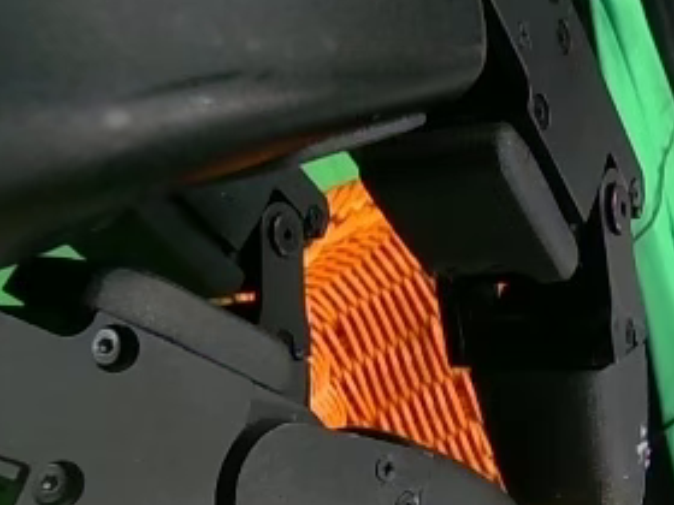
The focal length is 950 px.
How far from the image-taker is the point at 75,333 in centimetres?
9.6

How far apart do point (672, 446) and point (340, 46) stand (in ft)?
2.720

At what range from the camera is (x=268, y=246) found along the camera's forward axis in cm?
13.3

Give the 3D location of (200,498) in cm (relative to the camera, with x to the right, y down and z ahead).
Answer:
(-1.5, 2.7, 10.4)

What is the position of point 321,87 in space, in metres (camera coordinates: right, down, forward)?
(-0.001, -0.014, 0.084)

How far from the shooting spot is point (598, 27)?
0.774 m

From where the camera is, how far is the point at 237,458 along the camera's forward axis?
107mm

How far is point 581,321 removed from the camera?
138mm

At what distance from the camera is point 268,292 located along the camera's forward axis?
131 millimetres

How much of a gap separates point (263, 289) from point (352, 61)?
0.050 m

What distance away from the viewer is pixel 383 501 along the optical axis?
122 mm

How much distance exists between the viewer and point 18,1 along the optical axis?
67 millimetres

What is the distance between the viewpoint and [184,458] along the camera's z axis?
0.103 m

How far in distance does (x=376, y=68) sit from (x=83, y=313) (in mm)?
37

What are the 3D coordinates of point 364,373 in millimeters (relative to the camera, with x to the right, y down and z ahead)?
(12, 52, 400)
